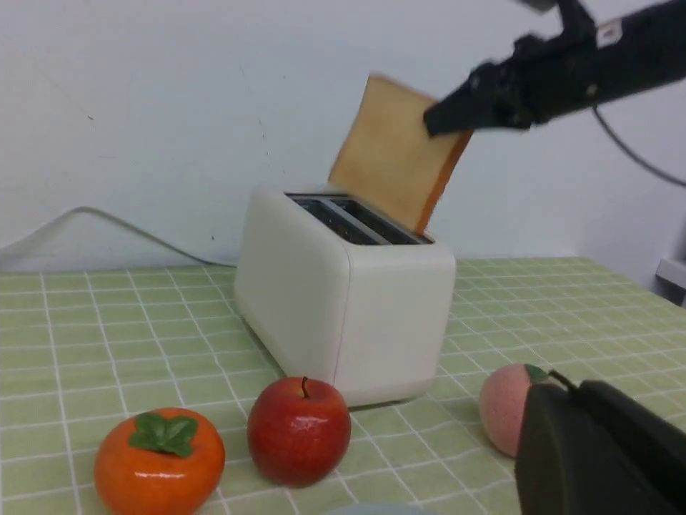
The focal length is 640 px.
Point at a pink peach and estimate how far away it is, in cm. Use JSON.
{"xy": [504, 388], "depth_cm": 55.2}
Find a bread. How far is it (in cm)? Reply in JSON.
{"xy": [394, 165], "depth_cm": 59.4}
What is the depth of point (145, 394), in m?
0.556
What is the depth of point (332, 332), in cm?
51.9
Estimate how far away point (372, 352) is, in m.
0.541
